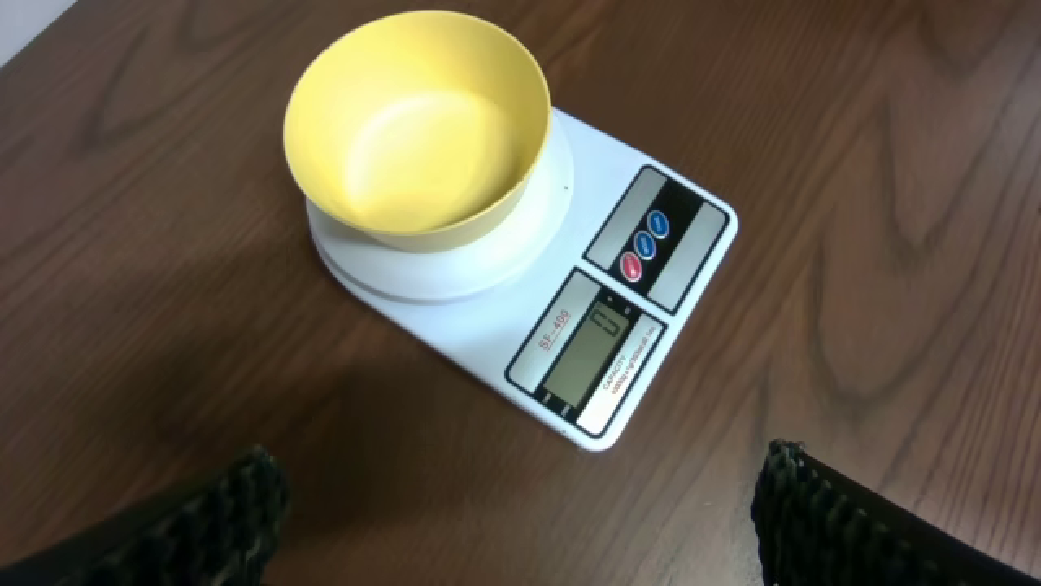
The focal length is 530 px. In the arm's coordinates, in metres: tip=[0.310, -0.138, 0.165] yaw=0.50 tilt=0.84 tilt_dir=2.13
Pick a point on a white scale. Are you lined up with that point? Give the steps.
White scale: at (555, 303)
Spot straight below the gripper: (544, 498)
Gap right in the image ≈ 0.006 m
Gap up in the image ≈ 0.090 m
Image right, in the arm's axes = (cos(yaw), sin(yaw)) = (cos(0.50), sin(0.50)) = (0.878, 0.479)
Image up, in the arm's axes = (-sin(yaw), cos(yaw)) = (-0.479, 0.878)
Move = gap right × image right + gap up × image up = 0.006 × (0.878, 0.479) + 0.090 × (-0.479, 0.878) = (-0.038, 0.082) m
Target = tip + move = (0.310, -0.138) + (-0.038, 0.082) = (0.272, -0.056) m
Length of the move = √((-0.038)² + 0.082²) = 0.090 m
Lined up (within 0.02 m)? 0.090 ≥ 0.02, so no
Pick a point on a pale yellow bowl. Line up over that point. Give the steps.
Pale yellow bowl: at (417, 114)
Spot straight below the gripper: (544, 498)
Gap right in the image ≈ -0.066 m
Gap up in the image ≈ 0.188 m
Image right, in the arm's axes = (cos(yaw), sin(yaw)) = (cos(0.50), sin(0.50)) = (0.878, 0.479)
Image up, in the arm's axes = (-sin(yaw), cos(yaw)) = (-0.479, 0.878)
Move = gap right × image right + gap up × image up = -0.066 × (0.878, 0.479) + 0.188 × (-0.479, 0.878) = (-0.148, 0.133) m
Target = tip + move = (0.310, -0.138) + (-0.148, 0.133) = (0.162, -0.005) m
Length of the move = √((-0.148)² + 0.133²) = 0.199 m
Lined up before moving (within 0.02 m)? 0.199 ≥ 0.02, so no
